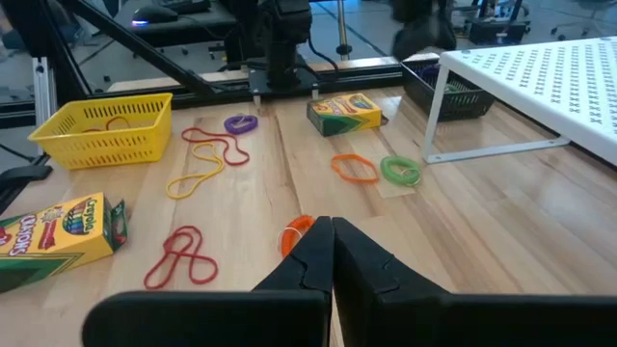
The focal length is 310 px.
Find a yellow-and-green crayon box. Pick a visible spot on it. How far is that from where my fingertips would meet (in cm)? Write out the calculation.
Where the fingertips would meet: pixel (336, 228), depth ≈ 10.9 cm
Yellow-and-green crayon box: pixel (343, 114), depth ≈ 46.2 cm
Forward = object depth − fingertip depth = 46.2 − 10.9 = 35.3 cm
Right of the fingertips ≈ 4.5 cm
Down from the fingertips ≈ -10.8 cm
Total distance = √(forward² + right² + down²) = √(35.3² + 4.5² + (-10.8)²) = 37.2 cm
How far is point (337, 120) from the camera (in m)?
0.458
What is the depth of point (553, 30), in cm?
335.4
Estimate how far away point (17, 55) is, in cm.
273.9
